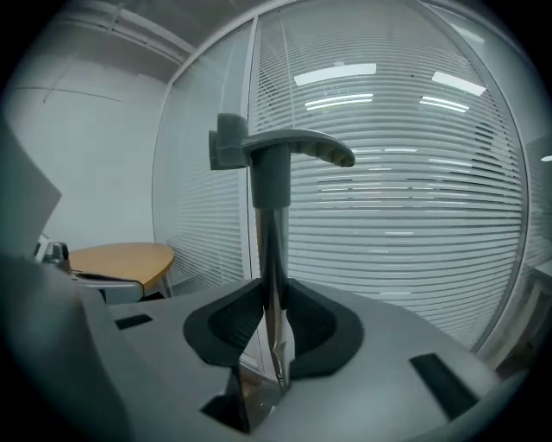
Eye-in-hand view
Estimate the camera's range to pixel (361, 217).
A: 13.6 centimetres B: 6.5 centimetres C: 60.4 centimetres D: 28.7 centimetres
D
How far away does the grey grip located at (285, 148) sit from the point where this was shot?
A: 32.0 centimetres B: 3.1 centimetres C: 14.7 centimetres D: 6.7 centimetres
D
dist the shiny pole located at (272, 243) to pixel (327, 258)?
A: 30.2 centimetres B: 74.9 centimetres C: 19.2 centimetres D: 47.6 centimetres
A
